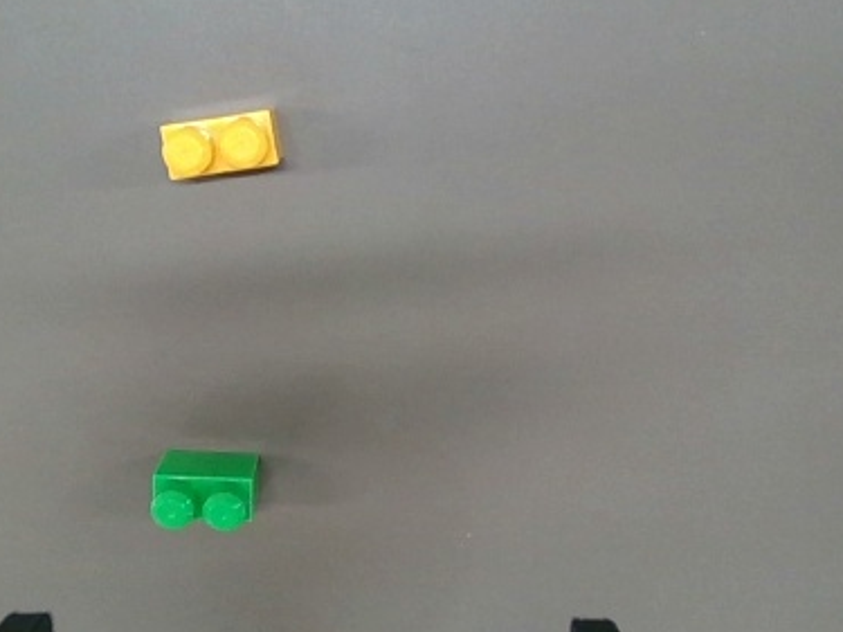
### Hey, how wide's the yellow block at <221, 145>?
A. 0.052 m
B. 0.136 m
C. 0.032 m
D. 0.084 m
C. 0.032 m

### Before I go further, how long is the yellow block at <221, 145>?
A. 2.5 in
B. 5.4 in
A. 2.5 in

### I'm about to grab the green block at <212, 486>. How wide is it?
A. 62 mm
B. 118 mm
A. 62 mm

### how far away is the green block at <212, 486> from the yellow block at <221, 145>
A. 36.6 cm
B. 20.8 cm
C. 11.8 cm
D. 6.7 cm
B. 20.8 cm

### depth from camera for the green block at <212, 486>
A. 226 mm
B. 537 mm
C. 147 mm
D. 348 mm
B. 537 mm

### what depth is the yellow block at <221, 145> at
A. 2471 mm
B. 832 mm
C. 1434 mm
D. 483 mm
D. 483 mm

